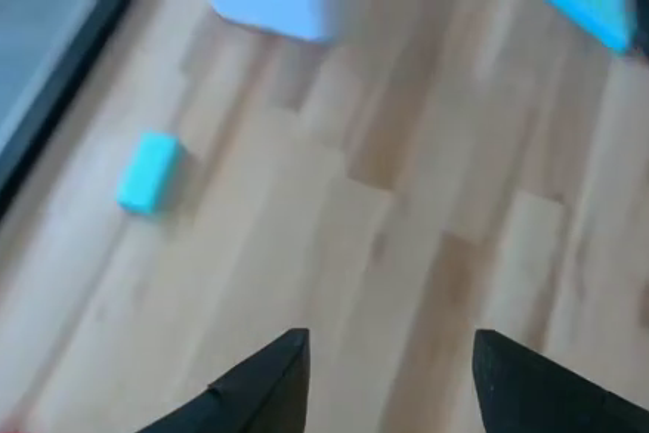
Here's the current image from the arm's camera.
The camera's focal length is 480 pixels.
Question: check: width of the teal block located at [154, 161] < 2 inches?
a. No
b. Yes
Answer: b.

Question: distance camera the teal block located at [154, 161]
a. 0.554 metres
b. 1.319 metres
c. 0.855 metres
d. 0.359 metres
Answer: d.

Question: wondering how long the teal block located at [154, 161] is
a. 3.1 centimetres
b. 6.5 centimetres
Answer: b.

